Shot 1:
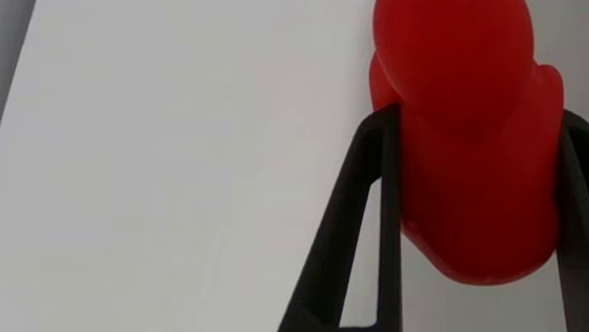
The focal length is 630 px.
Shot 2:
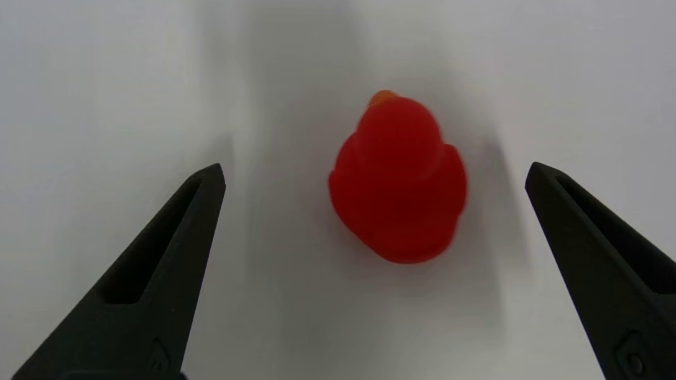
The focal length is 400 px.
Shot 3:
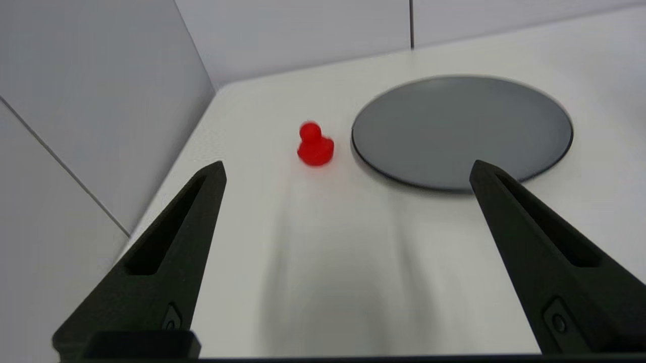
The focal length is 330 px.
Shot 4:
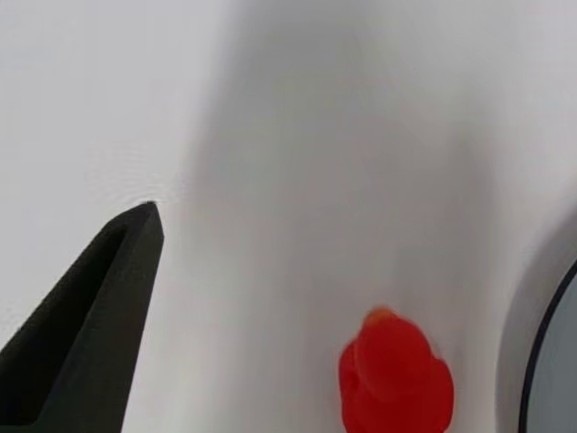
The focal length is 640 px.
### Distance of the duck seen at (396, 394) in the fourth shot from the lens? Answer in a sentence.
The depth of the duck seen at (396, 394) in the fourth shot is 20.1 centimeters.

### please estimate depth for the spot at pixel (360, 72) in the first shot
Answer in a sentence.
The depth of the spot at pixel (360, 72) in the first shot is 22.5 centimeters.

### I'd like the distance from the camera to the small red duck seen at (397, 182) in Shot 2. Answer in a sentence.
As far as I can tell, the small red duck seen at (397, 182) in Shot 2 is 11.5 centimeters from the camera.

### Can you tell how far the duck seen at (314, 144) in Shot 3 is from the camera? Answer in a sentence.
From where the picture was taken, the duck seen at (314, 144) in Shot 3 is about 37.9 centimeters away.

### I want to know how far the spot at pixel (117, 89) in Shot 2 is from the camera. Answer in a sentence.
Seen from the camera, the spot at pixel (117, 89) in Shot 2 lies at a depth of 16.3 centimeters.

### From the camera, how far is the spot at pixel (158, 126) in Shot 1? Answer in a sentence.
As far as I can tell, the spot at pixel (158, 126) in Shot 1 is 25.4 centimeters from the camera.

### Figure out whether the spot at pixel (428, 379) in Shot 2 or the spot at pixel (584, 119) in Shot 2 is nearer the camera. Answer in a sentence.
For the spot at pixel (584, 119) in Shot 2 versus the spot at pixel (428, 379) in Shot 2, closer to the camera is the spot at pixel (428, 379) in Shot 2.

